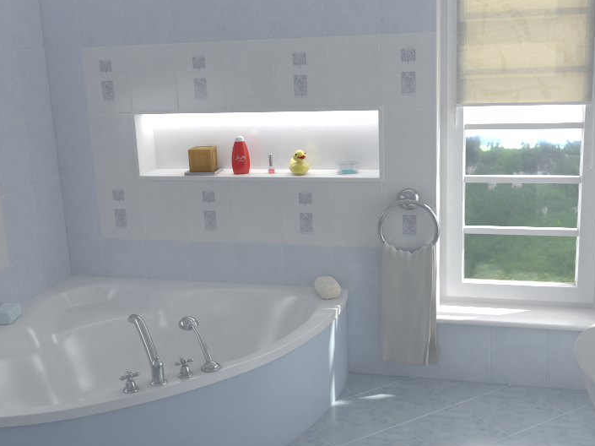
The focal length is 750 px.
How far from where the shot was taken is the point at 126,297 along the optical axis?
12.8 ft

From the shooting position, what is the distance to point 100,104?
381cm

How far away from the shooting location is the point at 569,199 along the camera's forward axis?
11.6 ft

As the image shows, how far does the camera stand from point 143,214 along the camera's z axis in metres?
3.91

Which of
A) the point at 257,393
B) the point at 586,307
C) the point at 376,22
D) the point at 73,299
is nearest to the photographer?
the point at 257,393

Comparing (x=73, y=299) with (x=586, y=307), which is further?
(x=73, y=299)

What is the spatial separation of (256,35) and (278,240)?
100 cm

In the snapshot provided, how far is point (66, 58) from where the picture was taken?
12.5 feet

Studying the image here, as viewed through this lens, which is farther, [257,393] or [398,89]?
[398,89]

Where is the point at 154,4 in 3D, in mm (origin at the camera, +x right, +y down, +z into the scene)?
(-690, -1056, 3606)

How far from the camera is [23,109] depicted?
366 cm

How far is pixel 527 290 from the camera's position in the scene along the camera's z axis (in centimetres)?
367

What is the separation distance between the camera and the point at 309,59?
3.48 metres

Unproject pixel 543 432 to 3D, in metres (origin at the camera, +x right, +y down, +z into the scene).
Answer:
(1.04, 0.88, 3.19)

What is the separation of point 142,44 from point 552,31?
1.93m

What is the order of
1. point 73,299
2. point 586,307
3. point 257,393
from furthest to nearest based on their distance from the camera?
point 73,299 > point 586,307 > point 257,393

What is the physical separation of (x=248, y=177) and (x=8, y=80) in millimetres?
1230

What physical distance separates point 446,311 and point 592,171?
95cm

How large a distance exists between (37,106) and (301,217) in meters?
1.45

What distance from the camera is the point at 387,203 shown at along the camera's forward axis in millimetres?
3549

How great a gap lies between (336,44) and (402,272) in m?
1.11

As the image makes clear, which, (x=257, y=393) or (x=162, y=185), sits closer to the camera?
(x=257, y=393)

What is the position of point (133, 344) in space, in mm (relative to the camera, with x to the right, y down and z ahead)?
(-810, 599, 3708)
